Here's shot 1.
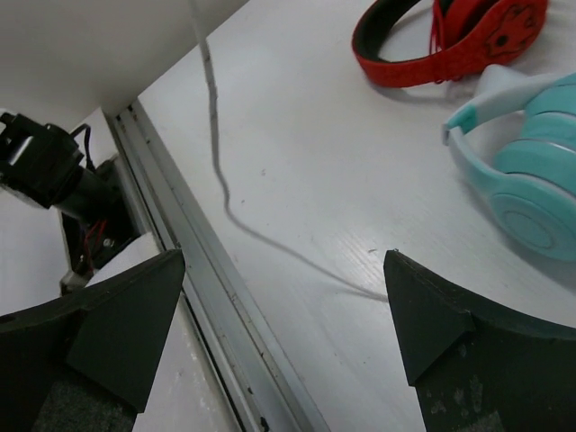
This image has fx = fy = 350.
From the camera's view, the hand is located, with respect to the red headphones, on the left.
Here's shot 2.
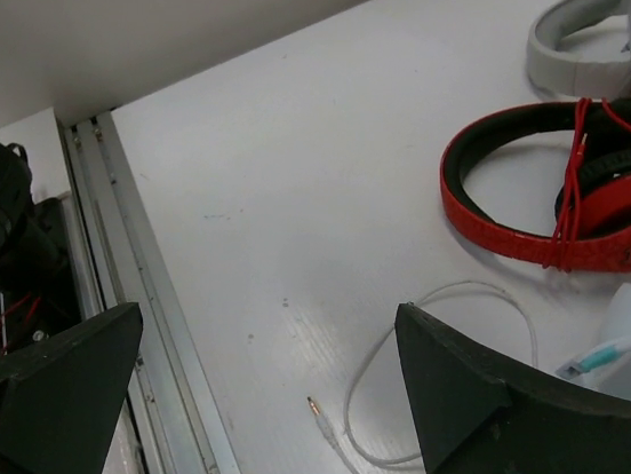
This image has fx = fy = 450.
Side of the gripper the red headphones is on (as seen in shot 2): right
